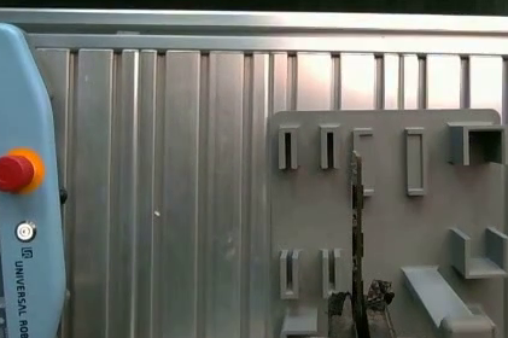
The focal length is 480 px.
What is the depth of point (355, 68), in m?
0.438
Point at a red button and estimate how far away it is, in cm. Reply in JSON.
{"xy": [11, 173], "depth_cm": 36.9}
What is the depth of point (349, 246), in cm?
42.6
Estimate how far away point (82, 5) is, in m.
1.246
